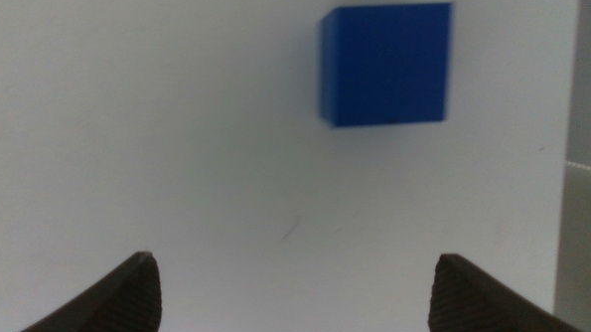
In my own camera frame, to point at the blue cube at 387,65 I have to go up.
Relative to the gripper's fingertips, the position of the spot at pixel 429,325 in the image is lower.
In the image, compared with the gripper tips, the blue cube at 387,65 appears higher.
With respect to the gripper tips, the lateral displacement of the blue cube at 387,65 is 1.7 in right.
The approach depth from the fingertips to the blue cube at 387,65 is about 4.1 in.
